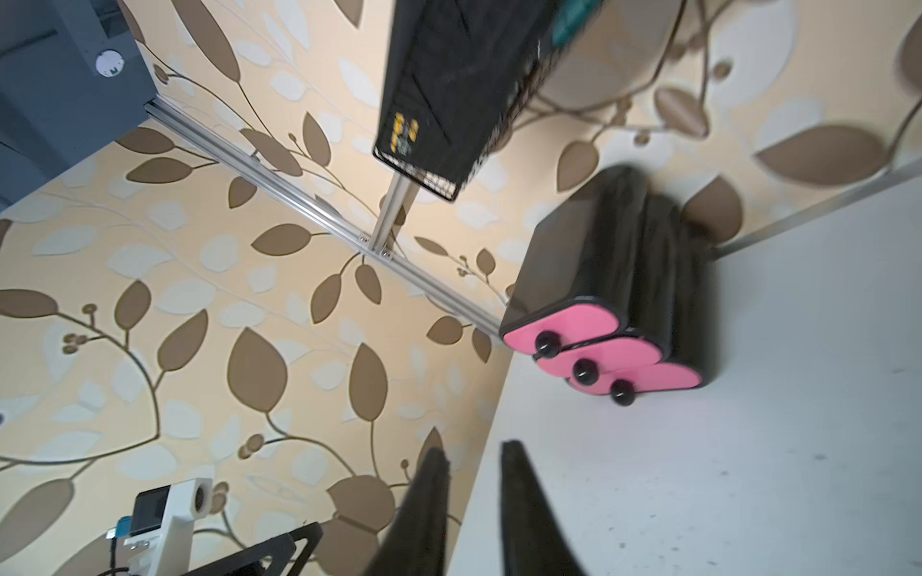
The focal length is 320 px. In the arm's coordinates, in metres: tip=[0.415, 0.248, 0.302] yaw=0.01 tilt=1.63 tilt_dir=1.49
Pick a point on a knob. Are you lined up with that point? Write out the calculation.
Knob: at (584, 366)
Where the gripper would land if it went straight down: (469, 466)
Offset right in the picture ≈ -0.038 m, ignoring height (the point only appears right of the landing spot because of the viewpoint)
Offset up in the picture ≈ 0.249 m
Picture right, in the arm's axes = (cos(yaw), sin(yaw)) = (cos(0.01), sin(0.01)) = (1.000, 0.010)
Picture up, in the arm's axes = (-sin(yaw), cos(yaw)) = (-0.010, 1.000)
Move = offset right * picture right + offset up * picture up = -0.038 * (1.000, 0.010) + 0.249 * (-0.010, 1.000) = (-0.040, 0.249) m
New position = tip + move = (0.415, 0.248) + (-0.040, 0.249) = (0.375, 0.497) m
Distance to move = sqrt((-0.040)^2 + 0.249^2) = 0.252 m
Lined up (within 0.02 m)? 0.252 >= 0.02, so no
